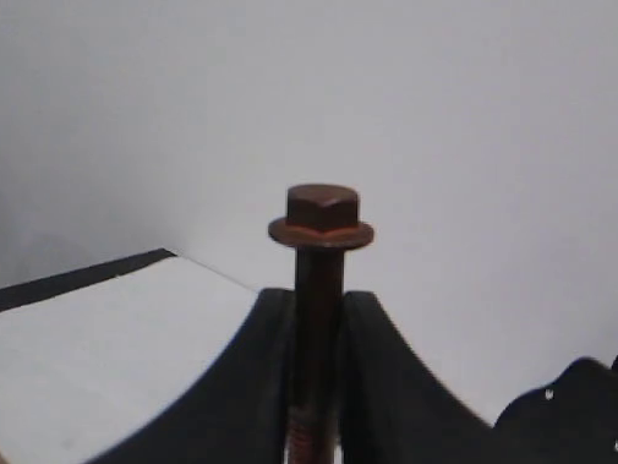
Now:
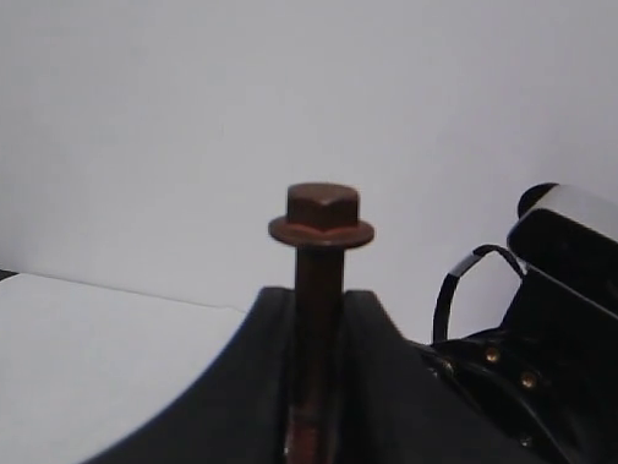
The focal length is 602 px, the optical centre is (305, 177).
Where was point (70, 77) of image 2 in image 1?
[264, 108]
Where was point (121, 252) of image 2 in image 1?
[263, 260]
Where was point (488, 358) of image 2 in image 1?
moved
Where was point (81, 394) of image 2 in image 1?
hidden
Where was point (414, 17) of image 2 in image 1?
[574, 124]
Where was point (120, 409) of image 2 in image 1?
hidden
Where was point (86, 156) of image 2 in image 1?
[258, 173]
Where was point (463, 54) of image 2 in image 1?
[613, 166]
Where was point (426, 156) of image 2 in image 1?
[557, 246]
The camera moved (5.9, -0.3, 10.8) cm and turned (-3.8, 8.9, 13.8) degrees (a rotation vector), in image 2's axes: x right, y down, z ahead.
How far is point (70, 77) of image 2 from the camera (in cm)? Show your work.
In image 1: (264, 108)
Lens distortion: small
Without the rotation = (264, 108) rotated by (3.8, -8.9, -13.8) degrees = (147, 89)
Disparity in x = 147 - 70 = 77 px
Pixels from centre = 147 - 305 = -158 px
Depth = (focal length · move right - pixels from centre · move ahead) / disparity = (602 · 5.9 - (-158) · 10.8) / 77 = (3551.8 - (-1706.4)) / 77 = 5258.2 / 77 = 68.3 cm
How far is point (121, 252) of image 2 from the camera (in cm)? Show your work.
In image 1: (263, 260)
Lens distortion: small
Without the rotation = (263, 260) rotated by (3.8, -8.9, -13.8) degrees = (186, 240)
Disparity in x = 186 - 121 = 65 px
Pixels from centre = 186 - 305 = -119 px
Depth = (focal length · move right - pixels from centre · move ahead) / disparity = (602 · 5.9 - (-119) · 10.8) / 65 = (3551.8 - (-1285.2)) / 65 = 4837 / 65 = 74.4 cm
